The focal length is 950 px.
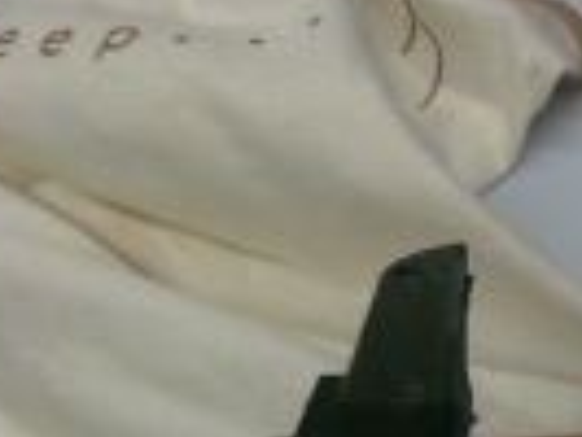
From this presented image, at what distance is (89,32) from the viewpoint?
0.735 ft

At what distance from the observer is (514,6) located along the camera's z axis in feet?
0.728

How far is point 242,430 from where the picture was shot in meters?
0.188

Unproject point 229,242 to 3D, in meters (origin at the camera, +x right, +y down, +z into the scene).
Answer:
(-0.012, 0.005, 0.215)

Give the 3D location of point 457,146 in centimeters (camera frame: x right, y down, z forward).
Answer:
(3.9, -1.7, 22.2)

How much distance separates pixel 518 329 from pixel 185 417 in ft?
0.221

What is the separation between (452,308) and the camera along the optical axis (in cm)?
8.8

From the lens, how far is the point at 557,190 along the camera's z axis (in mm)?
205

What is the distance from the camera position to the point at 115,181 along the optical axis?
0.717 ft

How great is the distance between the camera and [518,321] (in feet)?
0.577

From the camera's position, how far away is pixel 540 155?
21.3 centimetres

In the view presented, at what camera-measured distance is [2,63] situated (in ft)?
0.754

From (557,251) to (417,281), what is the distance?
0.355 feet

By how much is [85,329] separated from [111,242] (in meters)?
0.022

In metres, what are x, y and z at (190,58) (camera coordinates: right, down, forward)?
(-0.019, -0.032, 0.203)
